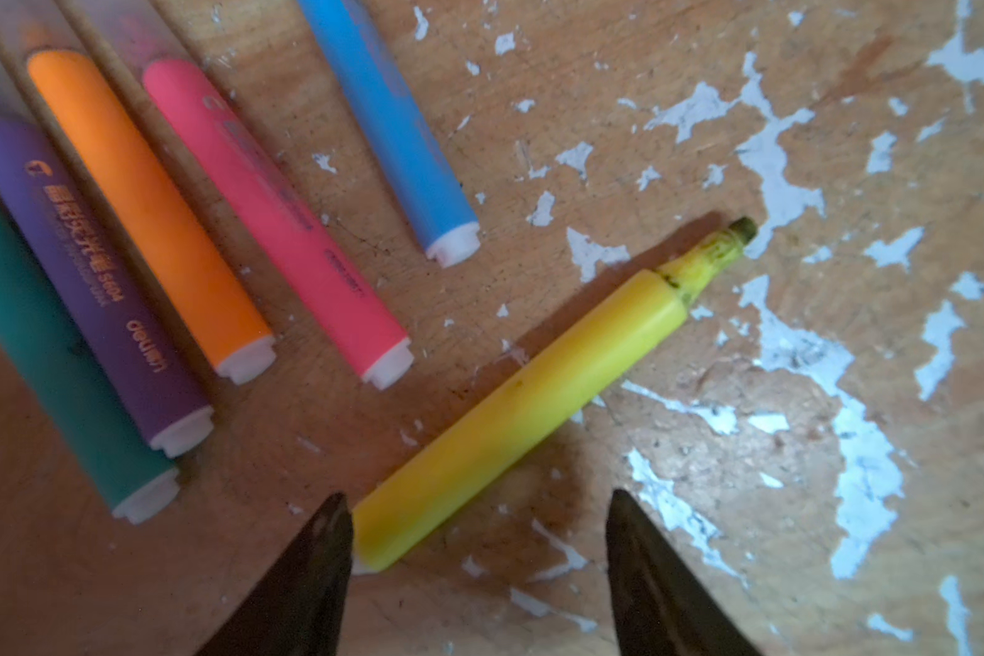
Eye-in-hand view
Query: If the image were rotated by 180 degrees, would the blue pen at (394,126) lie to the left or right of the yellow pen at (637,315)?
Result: right
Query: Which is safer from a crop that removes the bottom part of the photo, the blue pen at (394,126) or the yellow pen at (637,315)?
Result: the blue pen
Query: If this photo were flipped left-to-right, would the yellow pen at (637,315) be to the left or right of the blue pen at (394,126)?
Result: left
